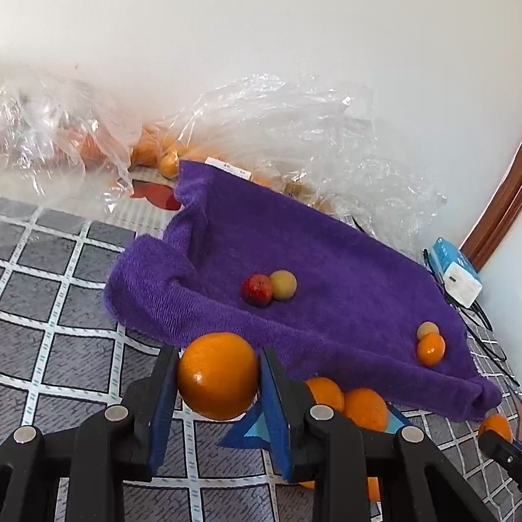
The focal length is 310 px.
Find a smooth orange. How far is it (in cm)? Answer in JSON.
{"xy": [217, 375], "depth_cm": 10.2}
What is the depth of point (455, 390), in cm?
20.2
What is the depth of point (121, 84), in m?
0.354
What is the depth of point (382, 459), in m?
0.061
